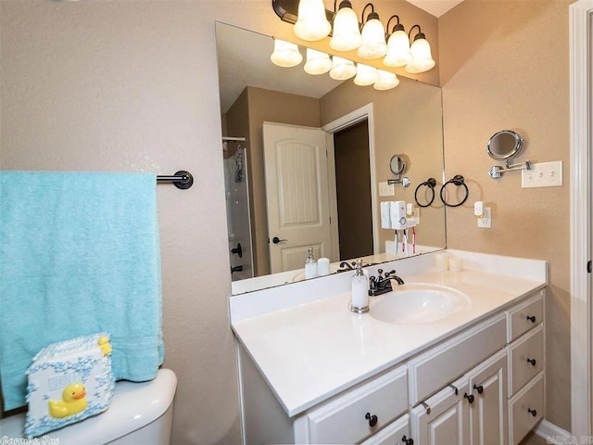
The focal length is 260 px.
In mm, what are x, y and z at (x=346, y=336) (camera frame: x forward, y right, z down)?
(861, 163, 376)

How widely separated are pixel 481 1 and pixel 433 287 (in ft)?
5.16

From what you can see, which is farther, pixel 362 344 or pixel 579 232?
pixel 579 232

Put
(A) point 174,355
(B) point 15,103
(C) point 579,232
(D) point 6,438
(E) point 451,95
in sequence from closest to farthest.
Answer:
(D) point 6,438
(B) point 15,103
(A) point 174,355
(C) point 579,232
(E) point 451,95

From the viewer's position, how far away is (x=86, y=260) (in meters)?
0.69

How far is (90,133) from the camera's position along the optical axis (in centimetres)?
80

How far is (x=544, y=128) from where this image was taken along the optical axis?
4.07 feet

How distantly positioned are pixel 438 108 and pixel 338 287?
4.31 ft

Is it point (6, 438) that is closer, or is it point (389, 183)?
point (6, 438)

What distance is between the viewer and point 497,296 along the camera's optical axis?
3.74ft

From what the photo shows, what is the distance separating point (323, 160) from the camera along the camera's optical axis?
4.34 feet

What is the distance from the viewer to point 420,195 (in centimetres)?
165

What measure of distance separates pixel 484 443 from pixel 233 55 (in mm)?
1799

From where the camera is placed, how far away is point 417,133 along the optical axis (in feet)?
5.32

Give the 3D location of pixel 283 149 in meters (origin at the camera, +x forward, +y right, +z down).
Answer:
(1.21, -0.06, -0.34)

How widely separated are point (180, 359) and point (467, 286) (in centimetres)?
132

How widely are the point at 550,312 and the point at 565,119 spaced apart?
3.02ft

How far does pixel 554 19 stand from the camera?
1.18 meters

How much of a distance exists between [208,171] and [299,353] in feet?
2.29

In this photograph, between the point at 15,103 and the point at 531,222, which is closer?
the point at 15,103

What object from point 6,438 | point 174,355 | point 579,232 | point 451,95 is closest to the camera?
point 6,438

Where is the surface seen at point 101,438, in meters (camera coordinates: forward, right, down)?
(0.61, -0.46, 0.50)

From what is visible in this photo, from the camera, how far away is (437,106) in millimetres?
1661
